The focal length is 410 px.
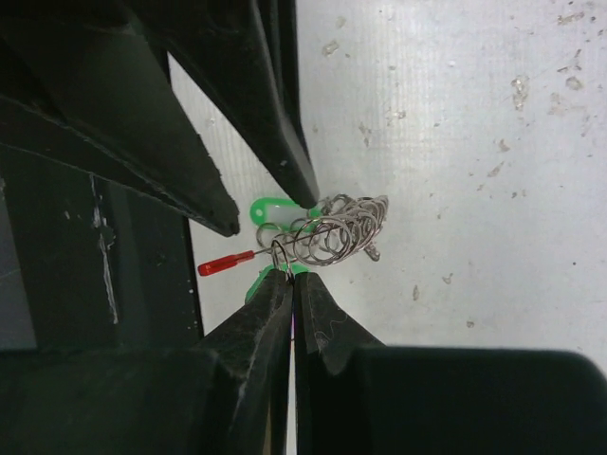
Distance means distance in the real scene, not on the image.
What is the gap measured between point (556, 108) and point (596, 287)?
4.88 inches

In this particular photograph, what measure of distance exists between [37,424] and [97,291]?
31.3 cm

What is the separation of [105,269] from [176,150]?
22.6 centimetres

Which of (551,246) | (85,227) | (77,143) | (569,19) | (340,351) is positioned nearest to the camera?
(340,351)

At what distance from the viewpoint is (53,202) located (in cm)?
29.8

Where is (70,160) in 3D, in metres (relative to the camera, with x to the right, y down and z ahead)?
(-0.059, -0.017, 0.103)

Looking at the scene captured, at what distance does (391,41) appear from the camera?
10.21 inches

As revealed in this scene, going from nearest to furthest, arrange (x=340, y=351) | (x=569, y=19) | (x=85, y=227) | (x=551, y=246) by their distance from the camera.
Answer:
(x=340, y=351), (x=569, y=19), (x=551, y=246), (x=85, y=227)

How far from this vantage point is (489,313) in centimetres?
28.8

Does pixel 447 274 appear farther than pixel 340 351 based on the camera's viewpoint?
Yes

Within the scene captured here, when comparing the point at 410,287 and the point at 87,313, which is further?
the point at 87,313

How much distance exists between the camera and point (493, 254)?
28.0 centimetres

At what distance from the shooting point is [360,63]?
26.3cm

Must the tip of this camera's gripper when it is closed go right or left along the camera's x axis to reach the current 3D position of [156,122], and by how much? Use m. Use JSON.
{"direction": "left", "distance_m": 0.035}

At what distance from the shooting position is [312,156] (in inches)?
10.92

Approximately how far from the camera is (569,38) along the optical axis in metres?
0.25

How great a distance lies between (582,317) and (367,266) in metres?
0.15

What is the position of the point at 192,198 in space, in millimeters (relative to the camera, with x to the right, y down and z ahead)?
(-33, -9, 123)

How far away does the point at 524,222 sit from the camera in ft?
0.90

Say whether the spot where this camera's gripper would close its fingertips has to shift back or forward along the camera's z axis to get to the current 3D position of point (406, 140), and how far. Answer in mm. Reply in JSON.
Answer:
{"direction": "forward", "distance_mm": 121}

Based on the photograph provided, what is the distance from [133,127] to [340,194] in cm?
19.0

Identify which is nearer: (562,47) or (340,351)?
(340,351)

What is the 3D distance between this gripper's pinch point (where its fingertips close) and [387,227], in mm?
147

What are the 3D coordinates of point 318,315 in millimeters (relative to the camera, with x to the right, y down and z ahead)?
(3, 20, 96)

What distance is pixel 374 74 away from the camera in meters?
0.26

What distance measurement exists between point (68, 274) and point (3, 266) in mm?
54

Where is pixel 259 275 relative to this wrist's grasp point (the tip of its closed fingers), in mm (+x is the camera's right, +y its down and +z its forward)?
(-27, 16, 144)
